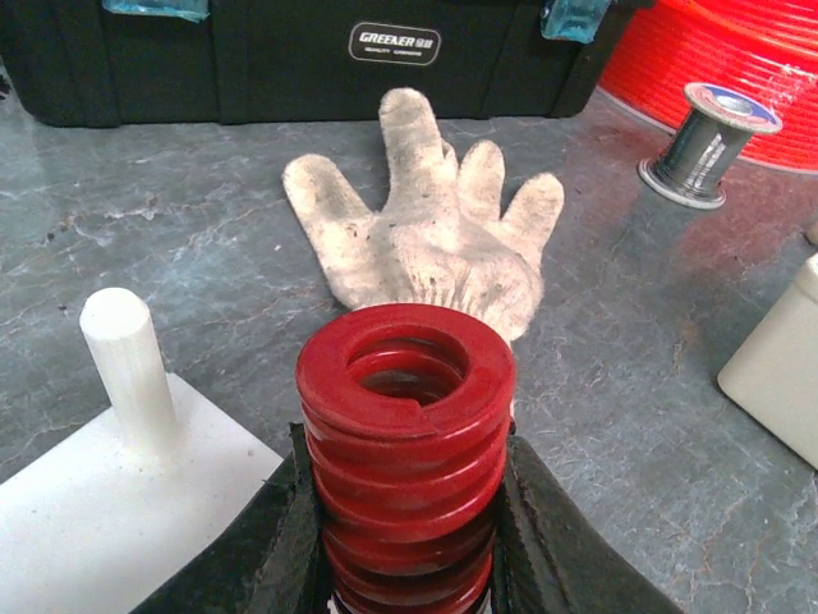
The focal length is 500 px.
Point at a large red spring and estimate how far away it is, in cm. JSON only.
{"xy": [407, 384], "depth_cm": 9.3}
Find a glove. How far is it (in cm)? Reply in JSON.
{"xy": [439, 246], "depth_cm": 22.1}
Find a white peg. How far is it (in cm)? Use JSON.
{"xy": [115, 319], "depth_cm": 12.3}
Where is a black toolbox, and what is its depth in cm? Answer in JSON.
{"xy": [265, 60], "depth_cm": 29.2}
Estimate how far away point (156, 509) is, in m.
0.138
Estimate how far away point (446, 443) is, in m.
0.066
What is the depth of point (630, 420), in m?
0.209
